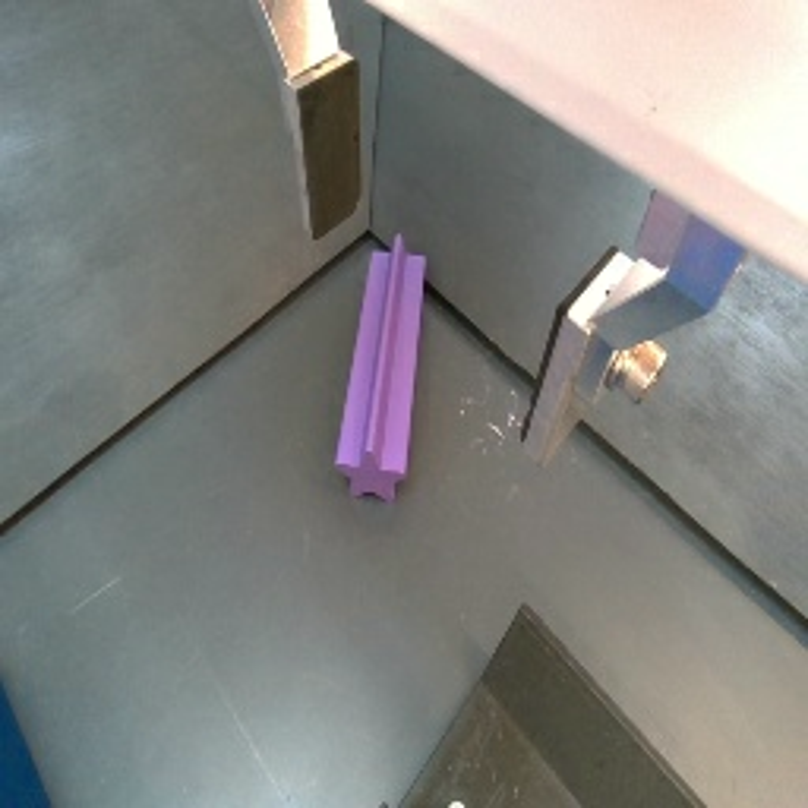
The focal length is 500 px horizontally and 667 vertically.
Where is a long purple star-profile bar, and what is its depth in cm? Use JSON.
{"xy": [374, 440], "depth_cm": 29.2}
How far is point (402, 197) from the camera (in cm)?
41.3
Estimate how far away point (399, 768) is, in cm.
24.8
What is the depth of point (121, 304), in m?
0.329
